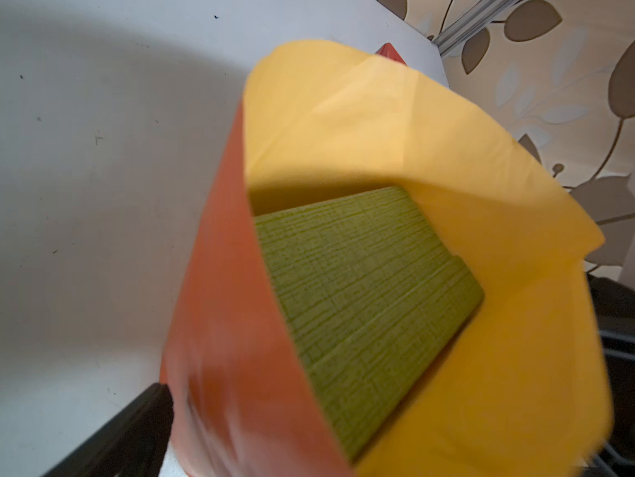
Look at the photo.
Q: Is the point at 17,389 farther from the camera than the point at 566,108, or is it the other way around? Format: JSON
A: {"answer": "point at 566,108"}
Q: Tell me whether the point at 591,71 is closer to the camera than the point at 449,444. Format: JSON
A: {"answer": false}
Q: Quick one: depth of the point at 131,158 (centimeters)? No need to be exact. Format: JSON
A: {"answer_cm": 19}
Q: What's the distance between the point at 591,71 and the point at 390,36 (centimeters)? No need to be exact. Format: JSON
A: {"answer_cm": 38}
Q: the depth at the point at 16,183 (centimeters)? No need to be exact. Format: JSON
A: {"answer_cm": 15}
